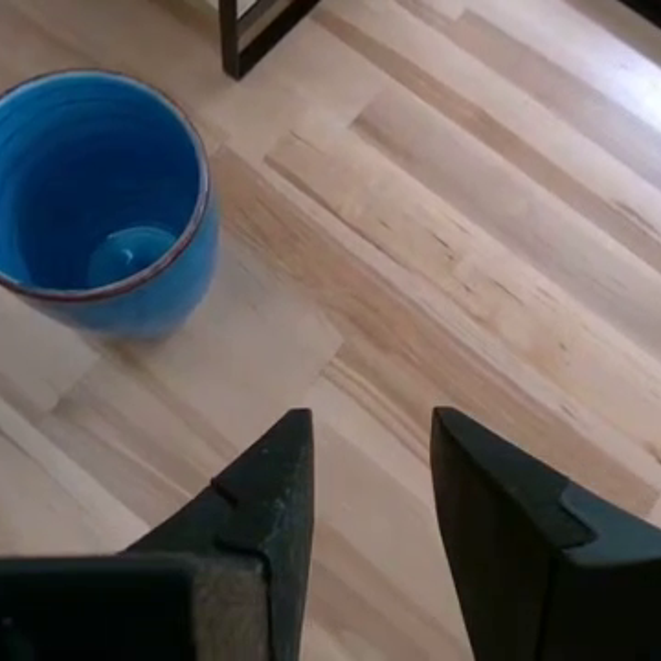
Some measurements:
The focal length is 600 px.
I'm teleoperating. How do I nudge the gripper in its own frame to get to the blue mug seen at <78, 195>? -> left 11.8 centimeters, up 2.1 centimeters, forward 16.8 centimeters
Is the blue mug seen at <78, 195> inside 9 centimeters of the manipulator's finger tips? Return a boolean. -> false
